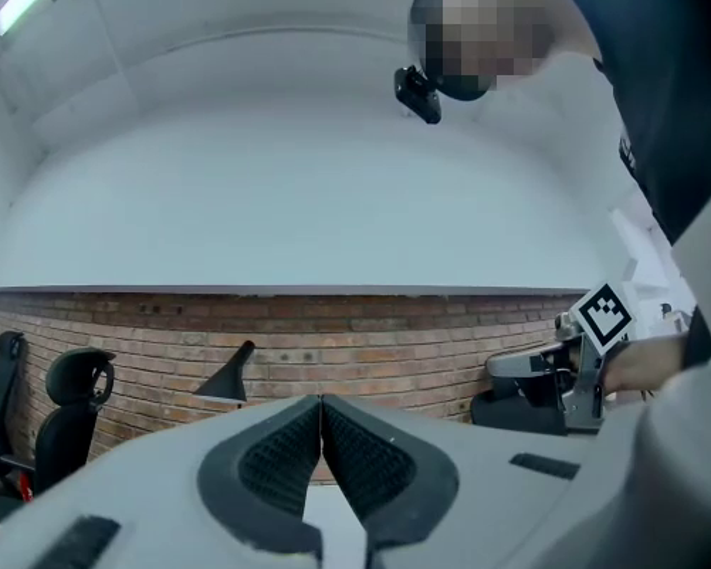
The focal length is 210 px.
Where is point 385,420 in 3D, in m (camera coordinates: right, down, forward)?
(0.013, 0.055, 0.078)

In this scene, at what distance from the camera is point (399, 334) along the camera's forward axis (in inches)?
33.36

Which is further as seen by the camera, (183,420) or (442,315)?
(442,315)

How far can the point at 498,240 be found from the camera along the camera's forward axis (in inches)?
40.07

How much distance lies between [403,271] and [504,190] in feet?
3.588

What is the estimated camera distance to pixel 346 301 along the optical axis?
856mm

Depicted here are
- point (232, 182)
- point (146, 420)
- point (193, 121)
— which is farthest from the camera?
point (193, 121)

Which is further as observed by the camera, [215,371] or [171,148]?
[171,148]

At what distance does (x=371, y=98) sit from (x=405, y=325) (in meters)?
1.781

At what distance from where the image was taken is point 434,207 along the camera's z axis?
1000 mm

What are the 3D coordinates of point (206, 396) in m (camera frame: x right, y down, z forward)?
(-0.322, 0.252, 0.367)

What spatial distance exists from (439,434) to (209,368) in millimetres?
831

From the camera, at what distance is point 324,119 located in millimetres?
1182

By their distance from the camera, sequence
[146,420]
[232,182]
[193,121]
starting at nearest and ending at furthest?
[146,420] → [232,182] → [193,121]

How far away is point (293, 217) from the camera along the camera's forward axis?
0.803 metres

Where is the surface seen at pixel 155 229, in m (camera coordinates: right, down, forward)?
(-0.833, -0.247, 0.655)

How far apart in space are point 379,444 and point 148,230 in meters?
1.095

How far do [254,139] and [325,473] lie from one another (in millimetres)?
1593

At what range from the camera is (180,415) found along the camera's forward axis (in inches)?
20.99

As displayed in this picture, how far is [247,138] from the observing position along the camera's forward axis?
98.2 cm

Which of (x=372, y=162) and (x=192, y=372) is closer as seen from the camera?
(x=192, y=372)

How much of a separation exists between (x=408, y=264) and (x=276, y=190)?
63.5 cm

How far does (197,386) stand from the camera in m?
0.594
